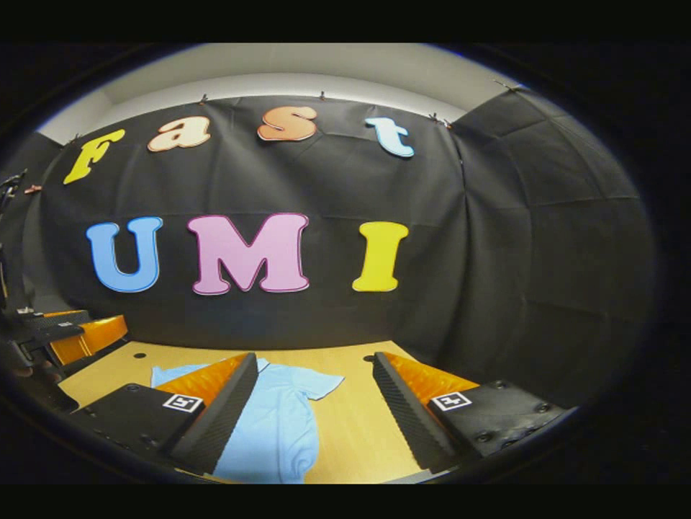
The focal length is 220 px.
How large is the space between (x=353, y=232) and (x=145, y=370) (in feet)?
3.087

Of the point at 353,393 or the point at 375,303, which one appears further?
the point at 375,303

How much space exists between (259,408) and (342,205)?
0.702m

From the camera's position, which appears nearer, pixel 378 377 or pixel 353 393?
pixel 378 377

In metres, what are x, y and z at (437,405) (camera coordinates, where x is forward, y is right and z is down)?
(0.064, 0.043, 0.067)

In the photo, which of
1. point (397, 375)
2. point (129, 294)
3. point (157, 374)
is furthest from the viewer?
point (129, 294)

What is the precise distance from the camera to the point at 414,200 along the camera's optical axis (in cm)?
73.3

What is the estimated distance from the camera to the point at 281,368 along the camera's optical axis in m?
0.600

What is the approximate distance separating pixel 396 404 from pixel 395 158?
78.1cm

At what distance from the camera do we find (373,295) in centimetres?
78.2

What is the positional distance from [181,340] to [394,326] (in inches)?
34.51

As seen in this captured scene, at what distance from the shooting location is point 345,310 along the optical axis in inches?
30.08

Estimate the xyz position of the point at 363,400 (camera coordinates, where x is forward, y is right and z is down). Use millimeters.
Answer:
(466, 68, 423)

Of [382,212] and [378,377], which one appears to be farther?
[382,212]

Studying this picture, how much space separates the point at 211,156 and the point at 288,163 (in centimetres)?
24.7

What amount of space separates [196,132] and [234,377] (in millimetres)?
779

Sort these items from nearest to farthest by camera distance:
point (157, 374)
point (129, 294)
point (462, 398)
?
point (462, 398), point (157, 374), point (129, 294)

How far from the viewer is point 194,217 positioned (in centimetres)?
52.2

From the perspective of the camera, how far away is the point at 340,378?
581 mm

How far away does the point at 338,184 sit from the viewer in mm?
638

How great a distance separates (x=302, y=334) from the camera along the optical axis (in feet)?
2.431

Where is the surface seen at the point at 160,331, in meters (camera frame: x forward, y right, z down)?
(0.555, -0.706, 0.306)

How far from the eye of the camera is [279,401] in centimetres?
44.0
